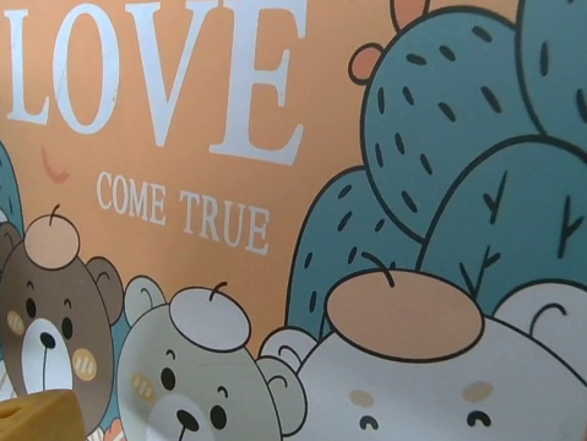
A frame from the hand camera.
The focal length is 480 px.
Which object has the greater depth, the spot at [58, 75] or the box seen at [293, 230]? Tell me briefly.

It's the spot at [58, 75].

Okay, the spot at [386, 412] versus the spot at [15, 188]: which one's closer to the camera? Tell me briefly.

The spot at [386, 412] is in front.

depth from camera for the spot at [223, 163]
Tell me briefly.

Maybe 2.9 inches.

